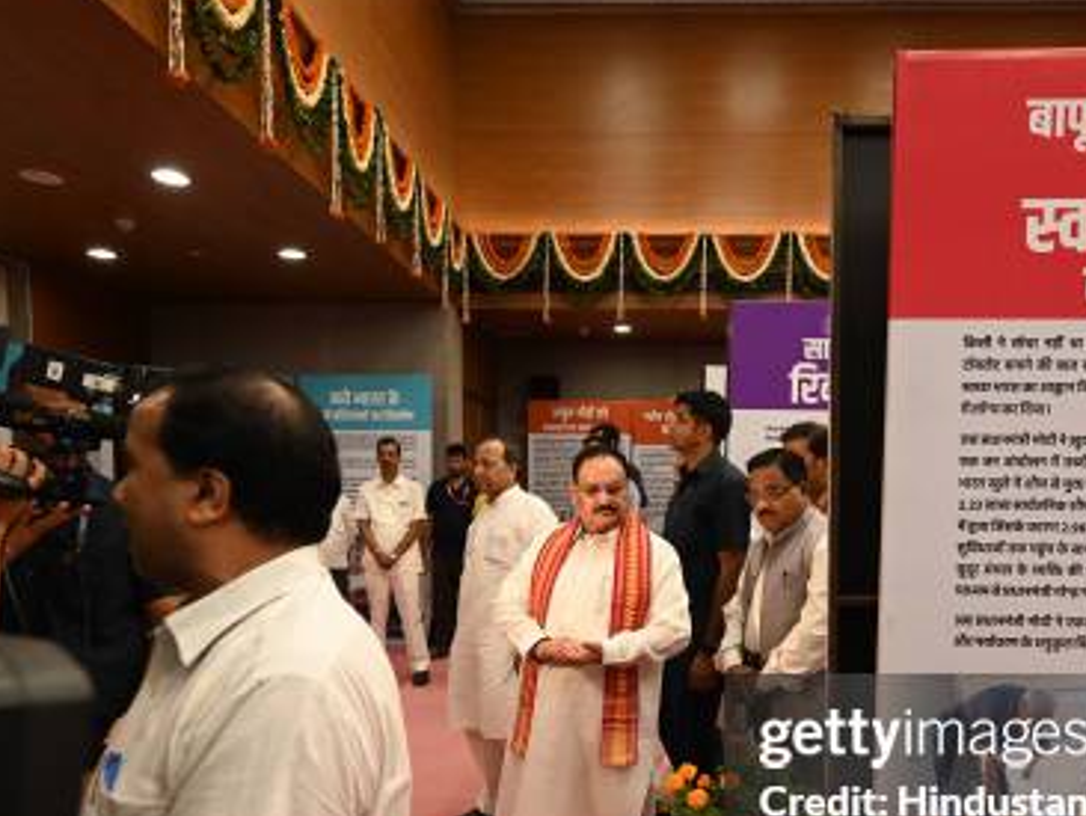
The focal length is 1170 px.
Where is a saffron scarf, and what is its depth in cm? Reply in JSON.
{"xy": [621, 621], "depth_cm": 353.5}
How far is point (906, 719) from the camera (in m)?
2.55
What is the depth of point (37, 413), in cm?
263.2
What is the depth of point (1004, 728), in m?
2.51
